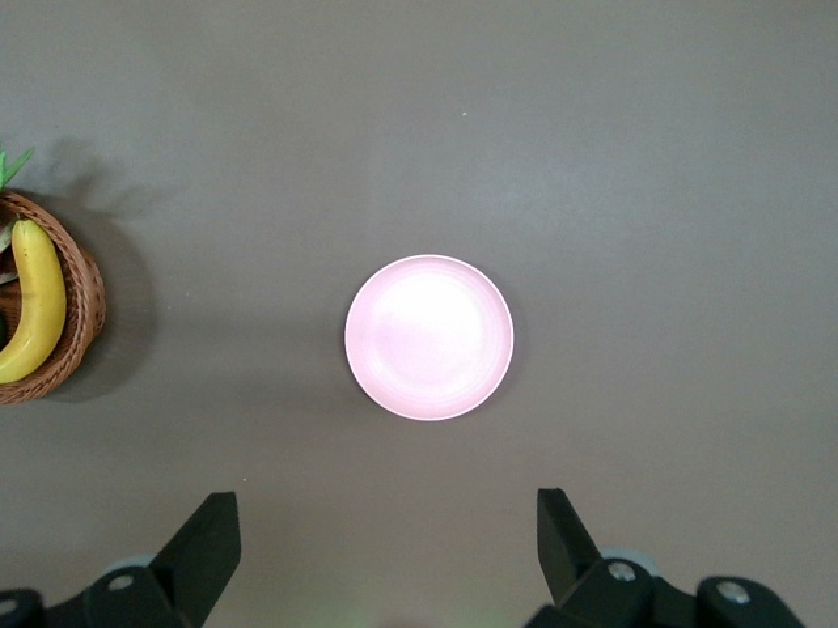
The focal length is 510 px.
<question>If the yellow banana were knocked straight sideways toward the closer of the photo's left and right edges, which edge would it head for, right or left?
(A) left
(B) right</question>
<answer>(A)</answer>
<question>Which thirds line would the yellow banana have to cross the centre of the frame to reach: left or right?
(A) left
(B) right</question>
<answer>(B)</answer>
